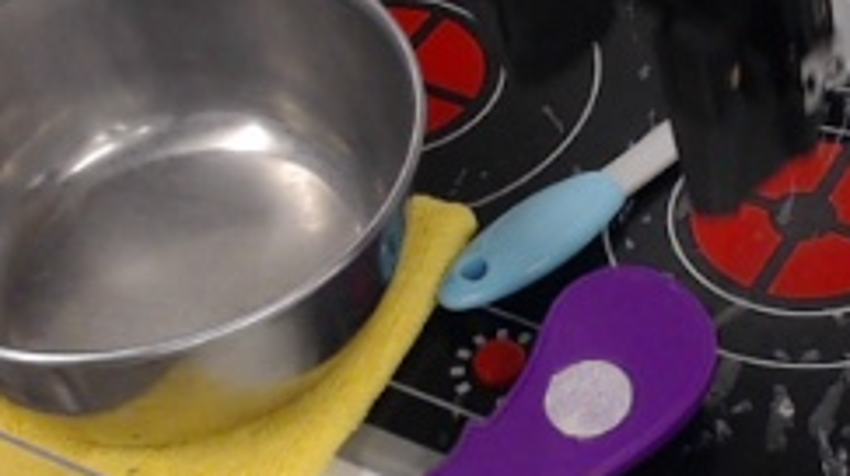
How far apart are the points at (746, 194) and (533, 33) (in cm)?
5.7
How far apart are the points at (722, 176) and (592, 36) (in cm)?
6.6
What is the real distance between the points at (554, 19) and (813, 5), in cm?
8.4
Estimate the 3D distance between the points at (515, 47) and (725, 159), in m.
0.064
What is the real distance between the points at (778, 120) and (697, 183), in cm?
1.8
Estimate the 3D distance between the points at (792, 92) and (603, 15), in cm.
8.2
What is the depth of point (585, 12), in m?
0.415
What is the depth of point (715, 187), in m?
0.369
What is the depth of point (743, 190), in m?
0.371
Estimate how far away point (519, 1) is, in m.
0.400
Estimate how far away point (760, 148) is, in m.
0.377
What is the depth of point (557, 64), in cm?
41.6
